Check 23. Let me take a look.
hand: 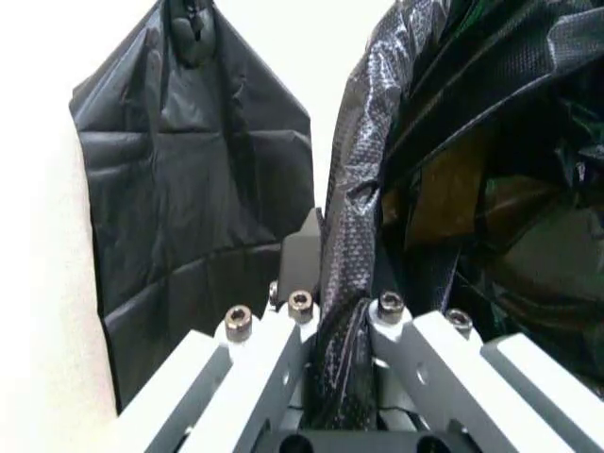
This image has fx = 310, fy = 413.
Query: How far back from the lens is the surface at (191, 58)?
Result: 14.5 in
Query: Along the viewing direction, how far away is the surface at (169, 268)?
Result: 14.1 in
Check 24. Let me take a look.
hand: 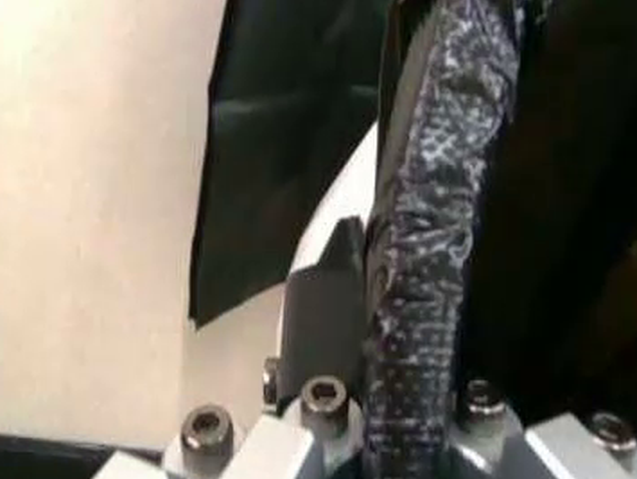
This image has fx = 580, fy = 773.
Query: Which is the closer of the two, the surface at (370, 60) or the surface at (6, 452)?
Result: the surface at (370, 60)
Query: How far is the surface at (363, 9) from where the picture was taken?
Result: 13.7 in
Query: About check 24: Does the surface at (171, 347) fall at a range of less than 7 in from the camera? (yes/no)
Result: no
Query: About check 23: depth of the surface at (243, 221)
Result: 16.8 in
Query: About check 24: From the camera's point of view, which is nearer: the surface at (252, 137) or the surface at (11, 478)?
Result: the surface at (252, 137)
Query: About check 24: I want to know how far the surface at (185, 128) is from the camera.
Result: 14.9 in
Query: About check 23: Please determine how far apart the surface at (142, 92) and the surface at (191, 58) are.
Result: 3.1 in
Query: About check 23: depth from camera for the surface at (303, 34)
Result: 19.8 in
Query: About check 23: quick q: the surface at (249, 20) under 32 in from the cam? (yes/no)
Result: yes
